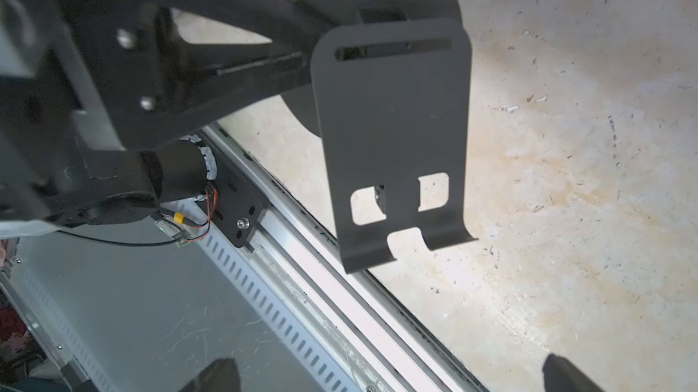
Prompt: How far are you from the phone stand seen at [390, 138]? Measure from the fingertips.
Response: Roughly 68 mm.

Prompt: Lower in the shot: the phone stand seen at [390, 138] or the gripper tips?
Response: The gripper tips.

